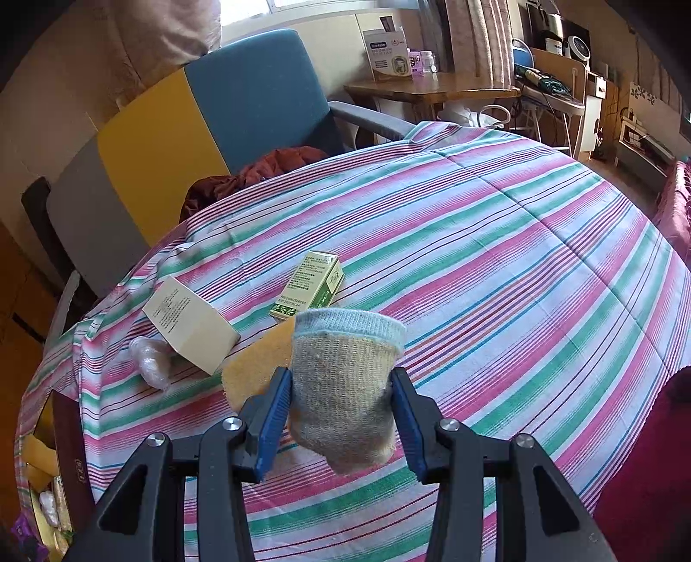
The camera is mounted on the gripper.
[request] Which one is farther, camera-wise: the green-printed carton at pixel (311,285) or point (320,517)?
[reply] It's the green-printed carton at pixel (311,285).
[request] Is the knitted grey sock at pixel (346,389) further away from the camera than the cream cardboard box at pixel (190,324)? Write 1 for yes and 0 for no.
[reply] 0
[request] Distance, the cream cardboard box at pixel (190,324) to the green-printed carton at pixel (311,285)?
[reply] Best guess: 10.8 cm.
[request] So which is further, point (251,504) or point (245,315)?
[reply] Point (245,315).
